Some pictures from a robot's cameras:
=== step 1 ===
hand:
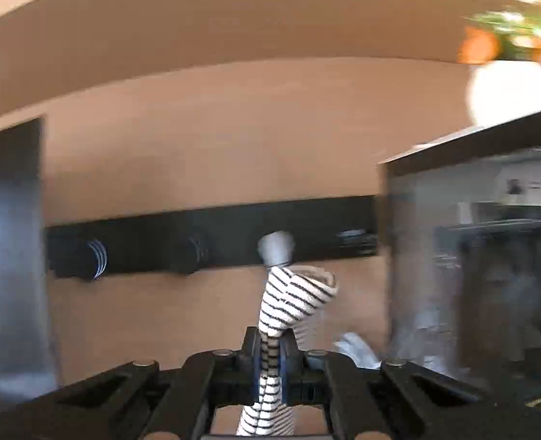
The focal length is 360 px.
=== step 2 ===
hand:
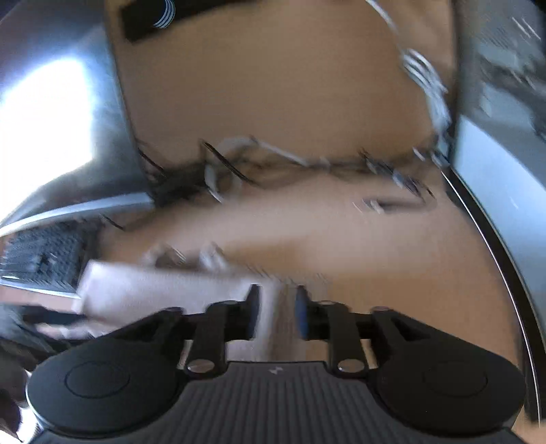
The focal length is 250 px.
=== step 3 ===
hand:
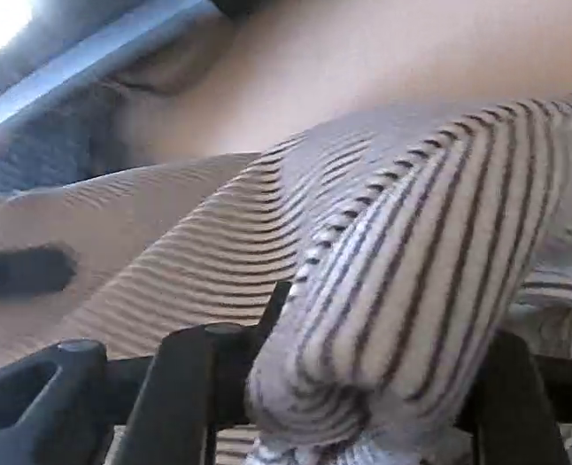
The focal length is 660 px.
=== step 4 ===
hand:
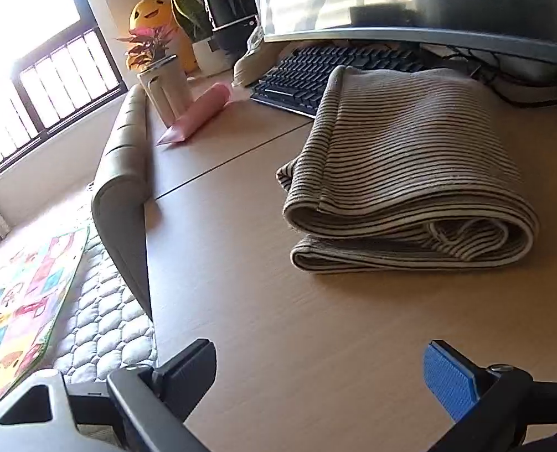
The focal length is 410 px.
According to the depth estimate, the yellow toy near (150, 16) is 146.7 centimeters from the camera.
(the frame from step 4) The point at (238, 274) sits 31.5 centimeters from the camera.
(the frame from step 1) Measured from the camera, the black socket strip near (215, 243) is 46.2 centimeters away.
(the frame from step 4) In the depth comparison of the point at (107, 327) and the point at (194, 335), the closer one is the point at (194, 335).
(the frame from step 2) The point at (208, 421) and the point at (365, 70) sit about 40.4 centimeters from each other.
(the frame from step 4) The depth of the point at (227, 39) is 114.4 centimeters.
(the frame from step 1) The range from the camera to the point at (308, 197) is 47.3 centimeters.
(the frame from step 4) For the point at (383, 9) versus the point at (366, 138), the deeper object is the point at (383, 9).
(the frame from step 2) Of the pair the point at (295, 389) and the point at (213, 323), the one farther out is the point at (213, 323).
